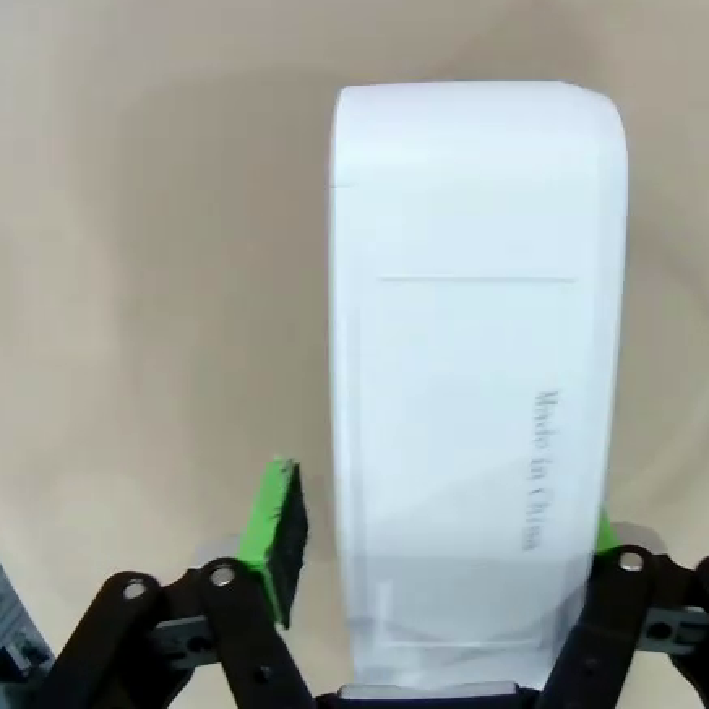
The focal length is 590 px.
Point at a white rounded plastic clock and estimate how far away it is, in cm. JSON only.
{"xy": [476, 335], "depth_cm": 9.2}
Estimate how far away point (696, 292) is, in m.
0.165
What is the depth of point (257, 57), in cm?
14.5
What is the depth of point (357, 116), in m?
0.087
